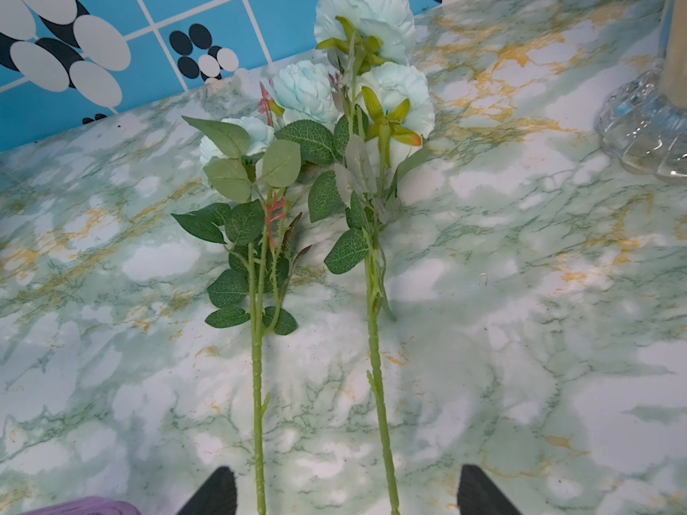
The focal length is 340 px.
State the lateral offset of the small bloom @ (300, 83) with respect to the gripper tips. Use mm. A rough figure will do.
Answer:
Just about 33 millimeters left.
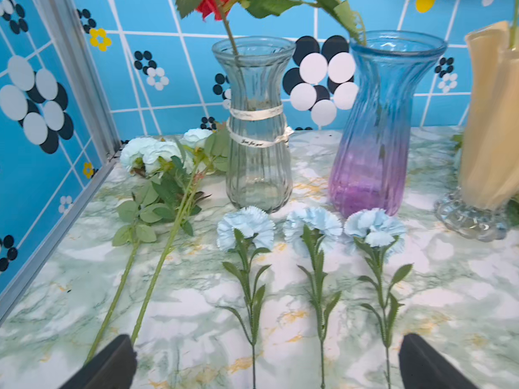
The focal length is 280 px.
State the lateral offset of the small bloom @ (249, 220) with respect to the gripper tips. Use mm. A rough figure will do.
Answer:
Just about 15 millimeters left.
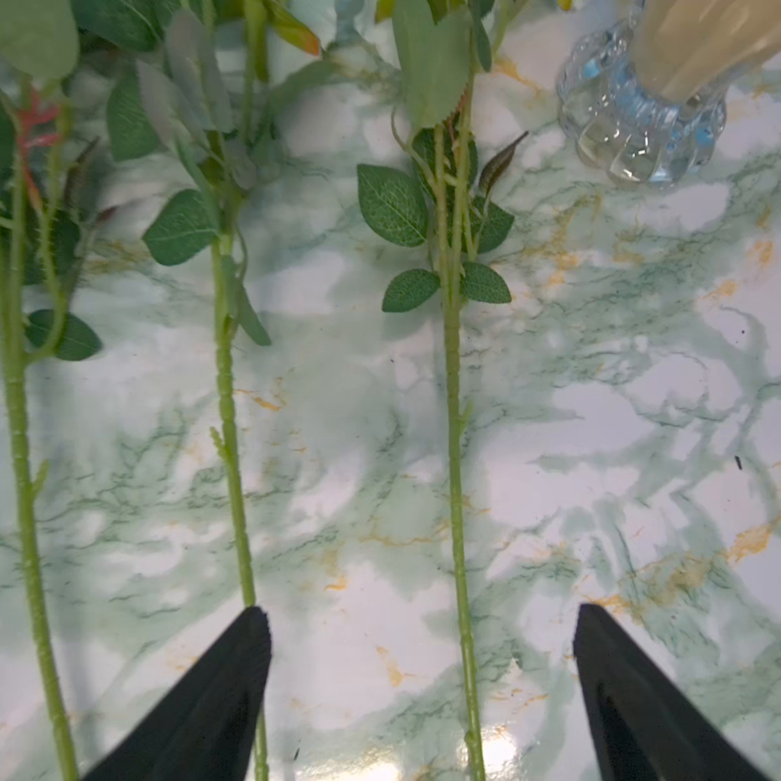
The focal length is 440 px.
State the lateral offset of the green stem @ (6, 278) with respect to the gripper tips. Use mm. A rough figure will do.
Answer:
Just about 180 millimeters left.
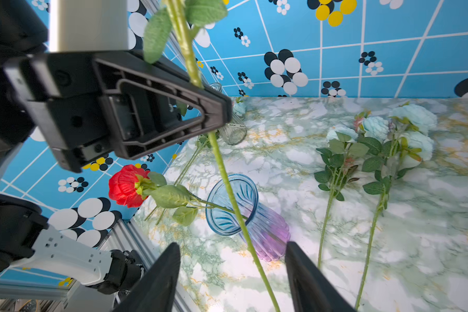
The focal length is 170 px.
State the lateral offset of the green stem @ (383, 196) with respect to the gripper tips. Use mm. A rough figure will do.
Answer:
Just about 314 millimeters right.
